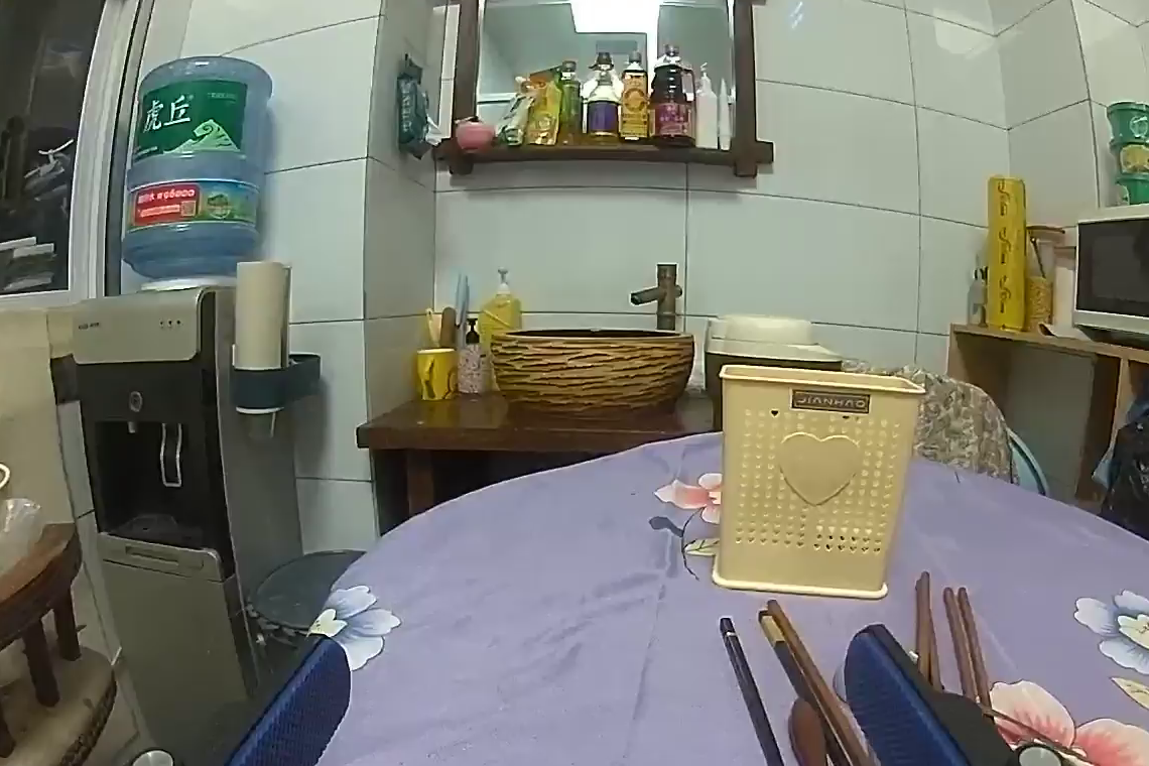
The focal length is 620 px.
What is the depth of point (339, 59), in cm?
90.0
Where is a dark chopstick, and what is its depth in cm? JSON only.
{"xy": [726, 626], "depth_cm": 37.5}
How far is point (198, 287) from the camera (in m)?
0.752
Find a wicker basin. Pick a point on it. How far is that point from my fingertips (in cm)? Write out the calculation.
Where the fingertips would meet: pixel (594, 619), depth ≈ 13.1 cm
Wicker basin: pixel (541, 367), depth ≈ 101.9 cm
Forward = object depth - fingertip depth = 101.9 - 13.1 = 88.8 cm
Right of the fingertips ≈ -8.9 cm
Down from the fingertips ≈ -18.6 cm
Total distance = √(forward² + right² + down²) = √(88.8² + (-8.9)² + (-18.6)²) = 91.2 cm
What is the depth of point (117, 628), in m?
0.877
